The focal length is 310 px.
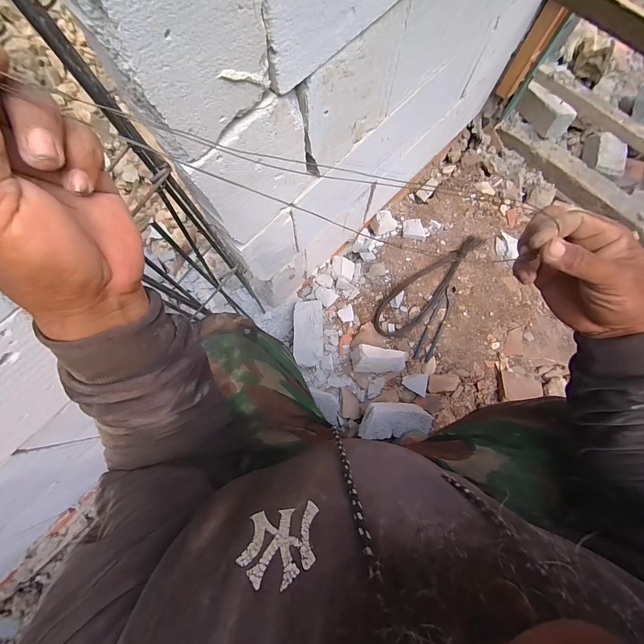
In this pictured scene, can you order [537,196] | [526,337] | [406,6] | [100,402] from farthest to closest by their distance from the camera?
[537,196] > [526,337] > [406,6] > [100,402]

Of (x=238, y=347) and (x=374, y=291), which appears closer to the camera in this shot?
(x=238, y=347)

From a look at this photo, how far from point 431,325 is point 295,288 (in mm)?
413

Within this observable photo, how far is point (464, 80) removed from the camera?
30.46 inches

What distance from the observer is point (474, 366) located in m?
0.888

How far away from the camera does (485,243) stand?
96.7 cm

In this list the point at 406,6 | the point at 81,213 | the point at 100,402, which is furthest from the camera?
the point at 406,6

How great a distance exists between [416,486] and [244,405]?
0.807 ft

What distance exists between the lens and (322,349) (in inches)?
33.16

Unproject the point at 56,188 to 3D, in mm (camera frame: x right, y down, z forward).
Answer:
(-161, -81, 189)

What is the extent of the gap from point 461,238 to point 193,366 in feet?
3.137

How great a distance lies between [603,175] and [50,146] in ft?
4.886

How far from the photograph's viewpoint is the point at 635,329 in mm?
302

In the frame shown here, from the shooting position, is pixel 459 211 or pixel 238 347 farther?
pixel 459 211

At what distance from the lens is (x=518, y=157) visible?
1099 mm

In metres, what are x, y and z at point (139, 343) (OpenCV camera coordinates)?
(-0.134, 0.016, 0.229)

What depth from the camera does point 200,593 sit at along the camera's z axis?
0.174 metres

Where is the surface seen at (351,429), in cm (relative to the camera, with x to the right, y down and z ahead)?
(7.6, 27.6, 80.7)

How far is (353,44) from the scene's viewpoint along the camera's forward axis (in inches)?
15.15

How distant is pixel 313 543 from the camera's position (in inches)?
8.29

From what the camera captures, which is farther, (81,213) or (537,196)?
(537,196)

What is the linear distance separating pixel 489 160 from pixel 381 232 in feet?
1.556

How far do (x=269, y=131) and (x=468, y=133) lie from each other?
1078 millimetres
